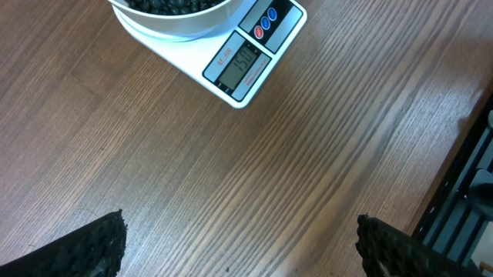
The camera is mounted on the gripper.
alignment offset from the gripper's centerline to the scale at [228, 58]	left by 2.2 cm / up by 2.9 cm
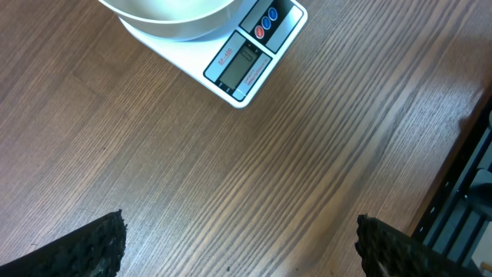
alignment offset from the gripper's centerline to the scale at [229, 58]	left by 2.0 cm / up by 2.9 cm
